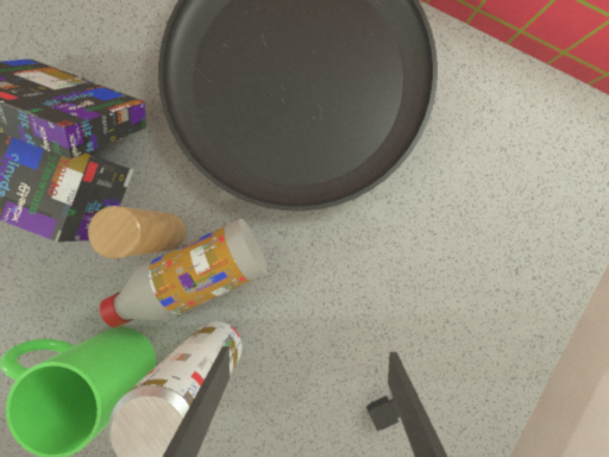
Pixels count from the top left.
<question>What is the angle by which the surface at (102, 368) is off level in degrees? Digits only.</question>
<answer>90</answer>
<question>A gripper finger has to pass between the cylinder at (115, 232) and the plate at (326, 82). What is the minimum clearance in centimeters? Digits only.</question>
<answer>5</answer>
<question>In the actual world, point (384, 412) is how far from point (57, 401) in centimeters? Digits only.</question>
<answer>31</answer>
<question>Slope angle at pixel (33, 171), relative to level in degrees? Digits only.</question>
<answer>0</answer>
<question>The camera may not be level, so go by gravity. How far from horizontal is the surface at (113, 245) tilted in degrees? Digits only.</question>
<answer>0</answer>
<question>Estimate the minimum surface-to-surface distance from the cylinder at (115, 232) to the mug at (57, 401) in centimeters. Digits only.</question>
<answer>9</answer>
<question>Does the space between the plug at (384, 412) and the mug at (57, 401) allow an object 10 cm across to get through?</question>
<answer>yes</answer>
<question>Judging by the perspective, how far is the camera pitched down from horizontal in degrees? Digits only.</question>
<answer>89</answer>
